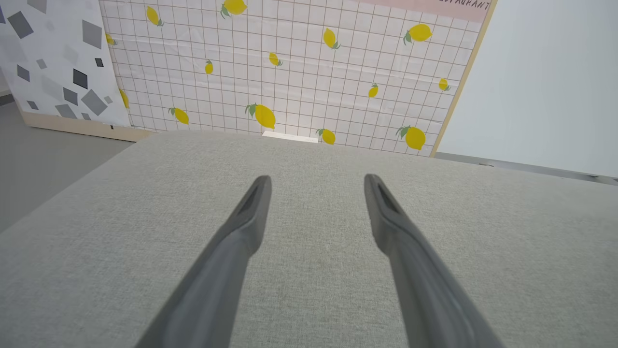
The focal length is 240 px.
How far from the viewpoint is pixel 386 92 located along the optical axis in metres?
0.85

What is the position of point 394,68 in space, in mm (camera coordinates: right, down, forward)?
(299, -327, 806)

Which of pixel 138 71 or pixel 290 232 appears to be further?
pixel 138 71

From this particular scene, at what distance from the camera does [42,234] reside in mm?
225

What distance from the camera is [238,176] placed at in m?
0.32

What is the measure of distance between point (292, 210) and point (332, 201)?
0.05 meters

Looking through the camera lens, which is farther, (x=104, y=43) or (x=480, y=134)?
(x=480, y=134)

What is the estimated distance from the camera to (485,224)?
27.6 centimetres

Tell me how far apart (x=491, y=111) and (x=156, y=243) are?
1.26 metres

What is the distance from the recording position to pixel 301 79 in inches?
33.49

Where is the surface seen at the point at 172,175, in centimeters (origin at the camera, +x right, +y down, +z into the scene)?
(-17.9, 1.5, 31.5)

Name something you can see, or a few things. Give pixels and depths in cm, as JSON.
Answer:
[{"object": "lemon-print wall panel", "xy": [290, 72], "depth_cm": 84.1}, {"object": "grey cloth", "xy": [314, 270], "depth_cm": 20.6}]

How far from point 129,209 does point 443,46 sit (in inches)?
36.31

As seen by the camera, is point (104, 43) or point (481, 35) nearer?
point (481, 35)

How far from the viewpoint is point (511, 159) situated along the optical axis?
3.659 ft

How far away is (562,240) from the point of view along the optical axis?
264 mm

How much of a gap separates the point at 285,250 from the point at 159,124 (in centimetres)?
100.0

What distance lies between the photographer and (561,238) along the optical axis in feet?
0.88
